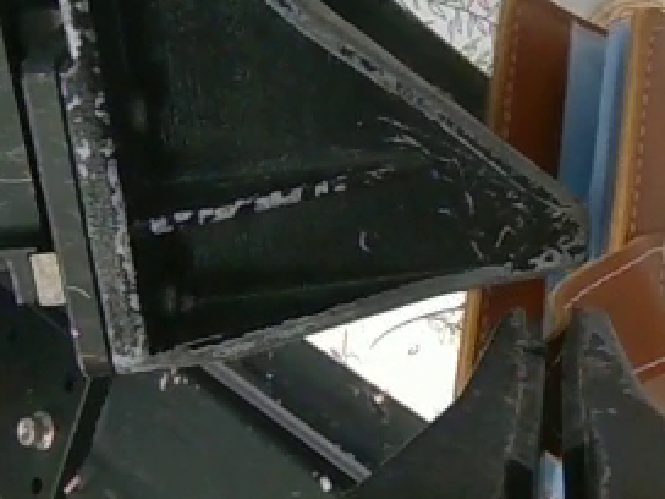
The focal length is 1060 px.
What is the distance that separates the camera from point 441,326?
0.30 m

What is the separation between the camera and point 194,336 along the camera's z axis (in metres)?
0.17

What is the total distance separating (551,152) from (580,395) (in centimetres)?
9.9

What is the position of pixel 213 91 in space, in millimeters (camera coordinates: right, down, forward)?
(-17, -24, 166)

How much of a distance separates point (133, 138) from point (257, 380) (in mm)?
196

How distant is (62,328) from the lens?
41.1 centimetres

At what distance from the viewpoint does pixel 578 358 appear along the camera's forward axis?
0.12 metres

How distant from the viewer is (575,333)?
12.9 centimetres

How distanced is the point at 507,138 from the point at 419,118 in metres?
0.03

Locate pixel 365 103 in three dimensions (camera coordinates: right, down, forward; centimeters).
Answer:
(0.6, -2.3, 16.9)

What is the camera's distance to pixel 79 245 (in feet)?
0.54

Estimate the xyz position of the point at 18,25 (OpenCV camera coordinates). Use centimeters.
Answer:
(-4.5, -3.4, 17.0)

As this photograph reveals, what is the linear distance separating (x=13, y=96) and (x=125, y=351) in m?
0.04

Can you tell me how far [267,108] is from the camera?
168 mm

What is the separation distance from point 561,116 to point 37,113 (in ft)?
0.30

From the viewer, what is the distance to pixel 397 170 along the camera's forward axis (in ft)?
0.57

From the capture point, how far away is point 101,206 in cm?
16.3
